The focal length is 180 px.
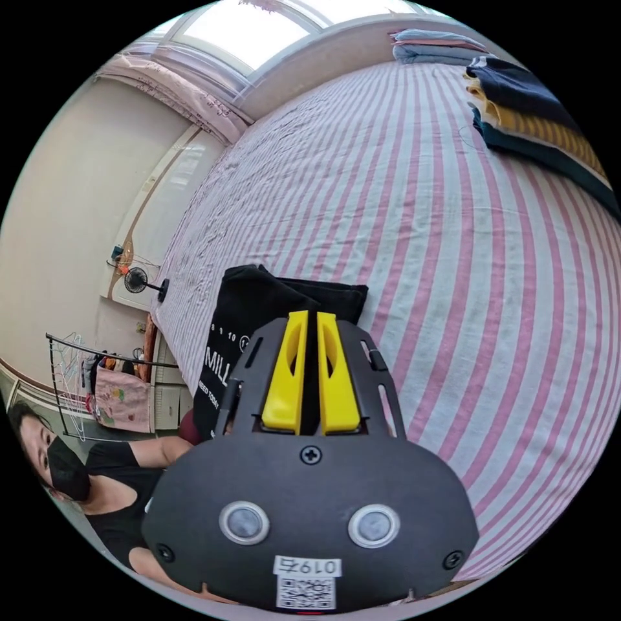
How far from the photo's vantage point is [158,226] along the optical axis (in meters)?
1.72

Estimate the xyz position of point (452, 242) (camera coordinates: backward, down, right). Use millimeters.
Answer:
(-216, -111, 217)

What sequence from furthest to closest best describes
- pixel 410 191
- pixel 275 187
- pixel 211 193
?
pixel 211 193, pixel 275 187, pixel 410 191

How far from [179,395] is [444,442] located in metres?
2.77

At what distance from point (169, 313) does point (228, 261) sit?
0.98 meters

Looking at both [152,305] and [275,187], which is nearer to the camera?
[275,187]

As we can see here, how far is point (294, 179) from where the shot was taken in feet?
1.76

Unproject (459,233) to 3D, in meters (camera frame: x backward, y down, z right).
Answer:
(-0.210, -0.126, 0.231)

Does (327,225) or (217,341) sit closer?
(327,225)

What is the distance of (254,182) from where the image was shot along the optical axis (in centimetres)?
77.9

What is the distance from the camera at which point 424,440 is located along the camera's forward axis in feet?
0.60

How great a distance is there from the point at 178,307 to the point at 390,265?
1.31m

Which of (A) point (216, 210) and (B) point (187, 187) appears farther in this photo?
(B) point (187, 187)

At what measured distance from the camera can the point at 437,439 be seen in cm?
17.1

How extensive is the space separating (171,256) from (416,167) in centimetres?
237.2

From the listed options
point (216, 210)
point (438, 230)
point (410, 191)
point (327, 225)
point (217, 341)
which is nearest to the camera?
point (438, 230)

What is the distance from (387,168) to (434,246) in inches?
9.57

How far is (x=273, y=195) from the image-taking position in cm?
58.7

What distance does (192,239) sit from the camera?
50.19 inches

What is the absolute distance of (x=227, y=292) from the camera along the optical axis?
19.07 inches

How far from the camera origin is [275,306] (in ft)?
1.23

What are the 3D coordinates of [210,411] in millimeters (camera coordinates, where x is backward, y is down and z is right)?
(-446, 284, -299)

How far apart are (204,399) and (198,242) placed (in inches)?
44.27
